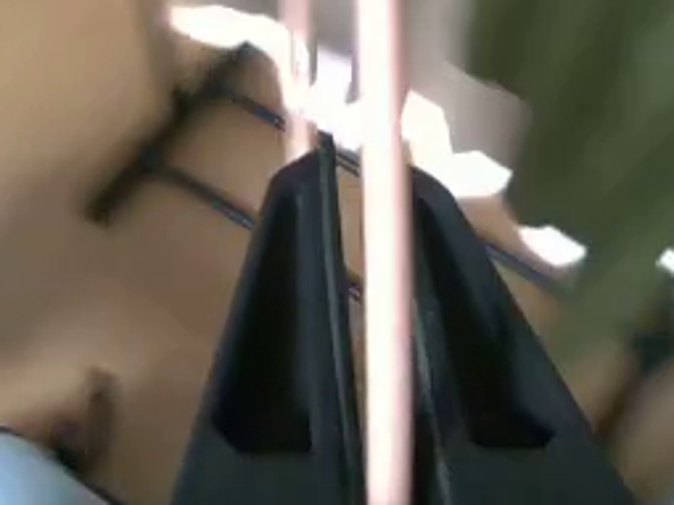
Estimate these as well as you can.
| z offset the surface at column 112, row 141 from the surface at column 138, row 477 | 0.17 meters |
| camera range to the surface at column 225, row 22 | 1.34 meters |
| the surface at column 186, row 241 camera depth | 1.21 meters |
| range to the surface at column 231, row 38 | 1.33 meters |
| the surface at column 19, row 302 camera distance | 1.17 meters |
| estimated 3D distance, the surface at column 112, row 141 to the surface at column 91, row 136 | 0.03 meters |
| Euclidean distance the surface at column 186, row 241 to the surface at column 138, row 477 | 0.32 meters |
